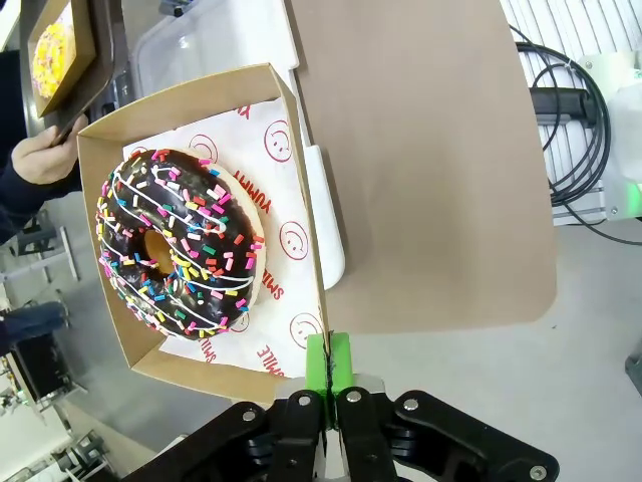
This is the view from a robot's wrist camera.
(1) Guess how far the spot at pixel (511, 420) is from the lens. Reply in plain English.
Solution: From the look of it, the spot at pixel (511, 420) is 112.5 cm from the camera.
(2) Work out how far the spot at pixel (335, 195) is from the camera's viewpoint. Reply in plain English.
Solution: The spot at pixel (335, 195) appears at a camera distance of 44.9 cm.
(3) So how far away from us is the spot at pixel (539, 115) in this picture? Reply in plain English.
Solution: The spot at pixel (539, 115) sits 40.7 cm from the camera.
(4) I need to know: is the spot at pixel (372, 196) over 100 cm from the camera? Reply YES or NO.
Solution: NO
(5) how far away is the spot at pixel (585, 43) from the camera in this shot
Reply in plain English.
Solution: In camera coordinates, the spot at pixel (585, 43) has a depth of 36.2 cm.
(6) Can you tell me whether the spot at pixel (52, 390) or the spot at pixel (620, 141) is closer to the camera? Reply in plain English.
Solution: Checking the spot at pixel (52, 390) against the spot at pixel (620, 141), the one with less depth is the spot at pixel (620, 141).
